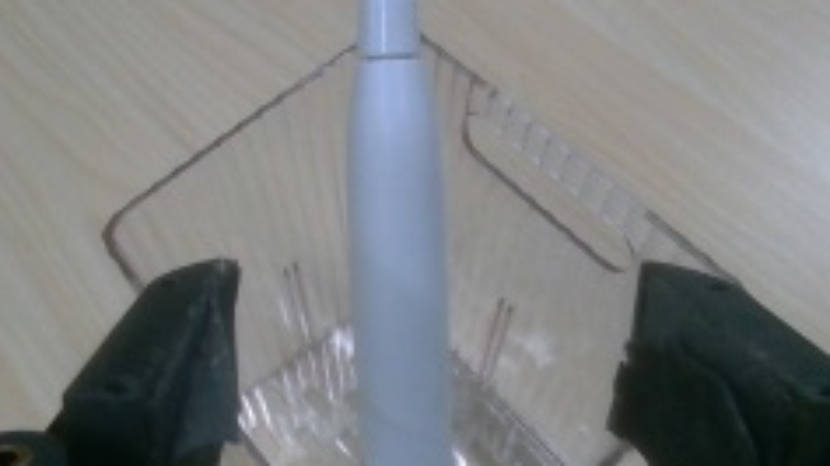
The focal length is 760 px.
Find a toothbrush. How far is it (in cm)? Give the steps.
Location: (397, 201)
Edges: (352, 229), (443, 225)
Span in pixels = sqrt((443 - 352)^2 + (229 - 225)^2) = 91 px
Real span: about 2.1 cm
Distance = focal length * real span / span in pixels = 760 * 2.1 / 91 = 17.5 cm
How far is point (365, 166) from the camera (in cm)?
17.4
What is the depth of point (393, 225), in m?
0.174
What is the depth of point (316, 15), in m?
0.369
